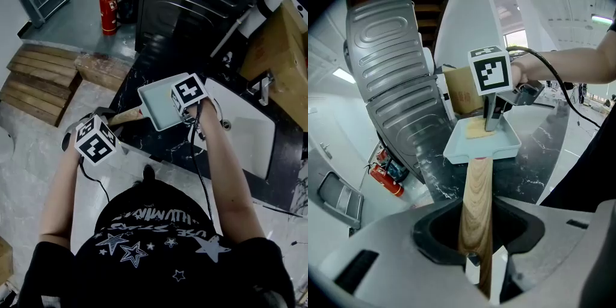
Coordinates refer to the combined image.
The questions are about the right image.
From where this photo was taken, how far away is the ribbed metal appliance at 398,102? About 50.1 centimeters from the camera.
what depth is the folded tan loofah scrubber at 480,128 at I'd estimate 26.1 centimeters.
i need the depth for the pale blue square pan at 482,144 Around 23.8 centimeters.
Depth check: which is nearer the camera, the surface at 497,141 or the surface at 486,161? The surface at 486,161 is nearer.
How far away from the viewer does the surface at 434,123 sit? Its depth is about 70.8 centimeters.
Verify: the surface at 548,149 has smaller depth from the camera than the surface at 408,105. Yes
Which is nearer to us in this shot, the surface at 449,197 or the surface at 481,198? the surface at 481,198
